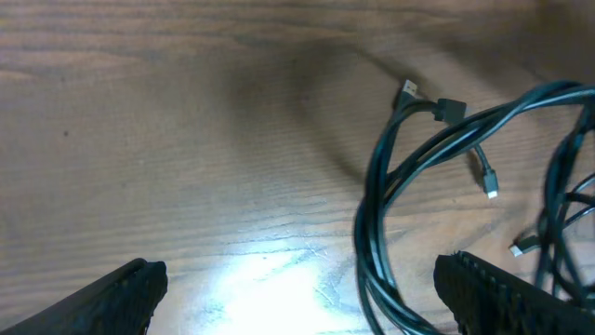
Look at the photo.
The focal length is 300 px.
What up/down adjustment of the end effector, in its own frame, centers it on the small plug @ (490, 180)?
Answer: The gripper should go 5.8 centimeters down.
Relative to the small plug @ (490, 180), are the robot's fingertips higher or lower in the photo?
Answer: In the photo, the robot's fingertips appear lower than the small plug @ (490, 180).
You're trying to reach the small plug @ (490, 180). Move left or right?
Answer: My answer: right.
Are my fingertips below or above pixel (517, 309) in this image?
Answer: In the image, the fingertips are above pixel (517, 309).
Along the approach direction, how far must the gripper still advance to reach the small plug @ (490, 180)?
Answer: 16.8 centimeters more.
